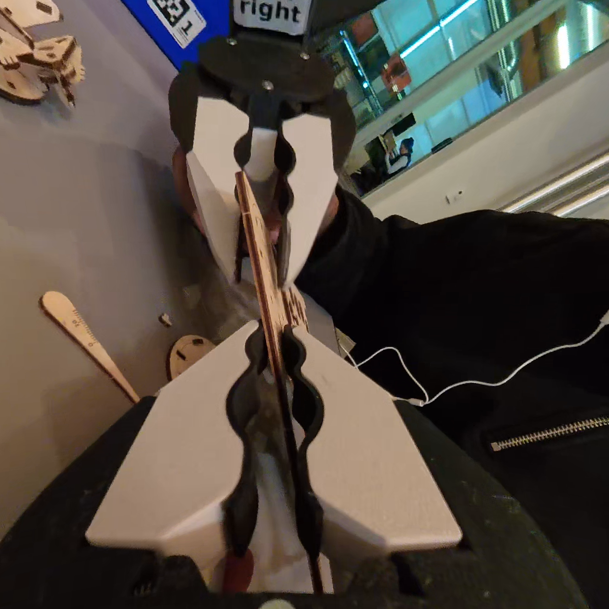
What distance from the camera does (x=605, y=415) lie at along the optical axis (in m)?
0.278

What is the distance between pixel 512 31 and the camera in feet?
11.781

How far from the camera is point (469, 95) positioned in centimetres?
429.8

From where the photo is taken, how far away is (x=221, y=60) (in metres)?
0.217

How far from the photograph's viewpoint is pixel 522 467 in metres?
0.281

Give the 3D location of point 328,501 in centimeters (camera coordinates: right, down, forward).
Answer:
(0.4, 3.6, 6.6)

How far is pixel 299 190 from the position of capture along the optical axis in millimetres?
177

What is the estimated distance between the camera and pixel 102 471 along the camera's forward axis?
0.069 m

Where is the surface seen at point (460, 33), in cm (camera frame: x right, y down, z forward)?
(177.7, -304.4, 517.9)

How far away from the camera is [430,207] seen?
131.62 inches

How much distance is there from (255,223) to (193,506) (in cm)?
10.4

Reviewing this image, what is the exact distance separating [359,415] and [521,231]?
39.3 centimetres

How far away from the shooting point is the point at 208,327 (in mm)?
236

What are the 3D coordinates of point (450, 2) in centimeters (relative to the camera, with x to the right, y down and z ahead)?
(168.2, -344.2, 529.1)

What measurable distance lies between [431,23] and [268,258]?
6.418 metres

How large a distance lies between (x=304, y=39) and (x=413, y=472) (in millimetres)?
249
